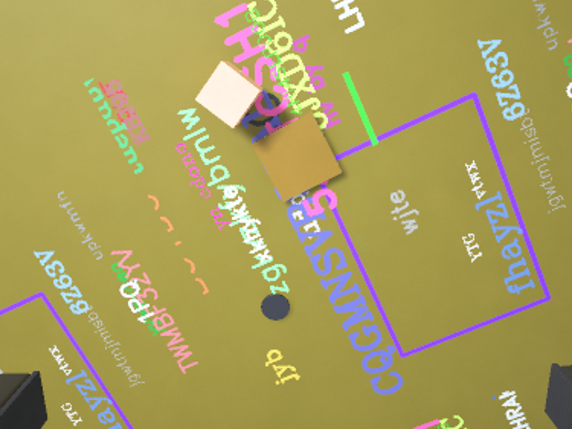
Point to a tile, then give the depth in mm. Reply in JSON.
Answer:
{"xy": [296, 156], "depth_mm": 347}

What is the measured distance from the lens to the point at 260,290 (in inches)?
15.05

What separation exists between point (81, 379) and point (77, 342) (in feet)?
0.111

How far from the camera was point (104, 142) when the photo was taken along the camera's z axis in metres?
0.355

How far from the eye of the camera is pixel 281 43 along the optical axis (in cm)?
33.2

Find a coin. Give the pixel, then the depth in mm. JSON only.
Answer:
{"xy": [275, 307], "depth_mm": 384}

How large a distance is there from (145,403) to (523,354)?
12.13 inches

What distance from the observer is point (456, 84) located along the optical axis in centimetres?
33.4

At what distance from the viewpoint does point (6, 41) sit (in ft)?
1.112

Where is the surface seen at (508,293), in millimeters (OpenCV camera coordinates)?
(169, 60, 375)

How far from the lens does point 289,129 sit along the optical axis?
34.2cm

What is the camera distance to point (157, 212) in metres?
0.368

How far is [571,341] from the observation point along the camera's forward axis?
0.384 metres

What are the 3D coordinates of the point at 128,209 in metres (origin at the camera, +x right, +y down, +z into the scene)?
(-0.115, -0.003, 0.369)

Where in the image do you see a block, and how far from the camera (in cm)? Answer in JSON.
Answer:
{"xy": [229, 93], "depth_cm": 31.3}
